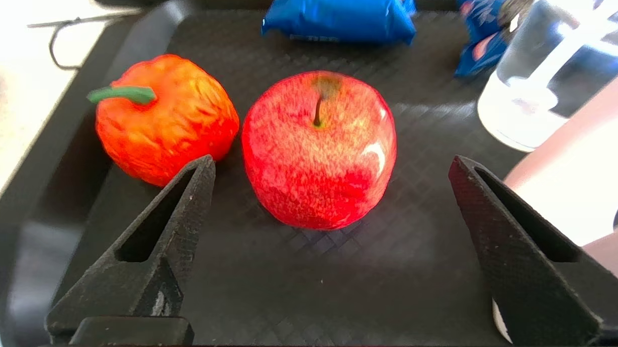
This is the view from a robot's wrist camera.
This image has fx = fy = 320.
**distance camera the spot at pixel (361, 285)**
I'd say 18.4 centimetres.

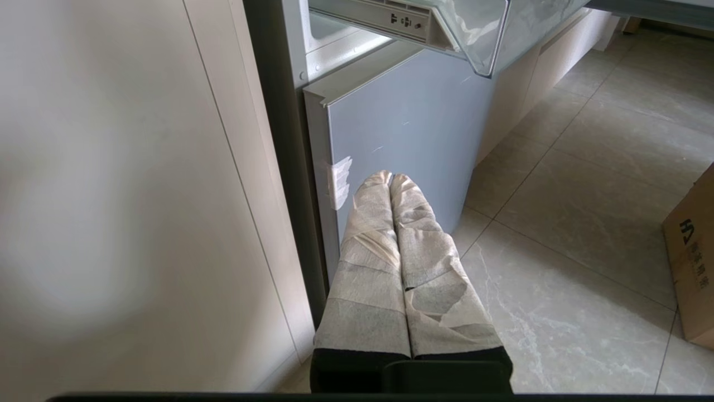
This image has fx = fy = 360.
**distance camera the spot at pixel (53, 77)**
I'd say 28.8 centimetres.

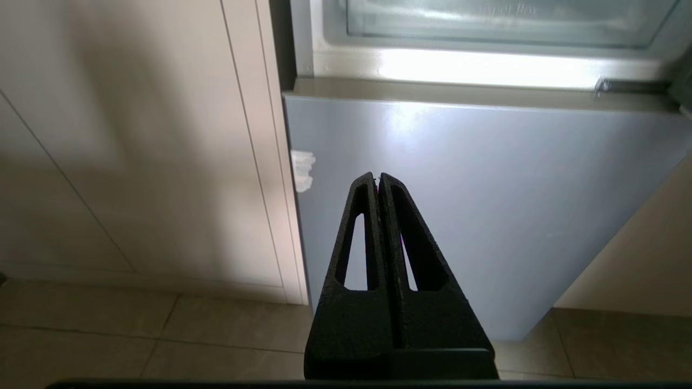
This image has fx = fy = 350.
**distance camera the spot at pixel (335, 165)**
I'd say 58.6 centimetres.

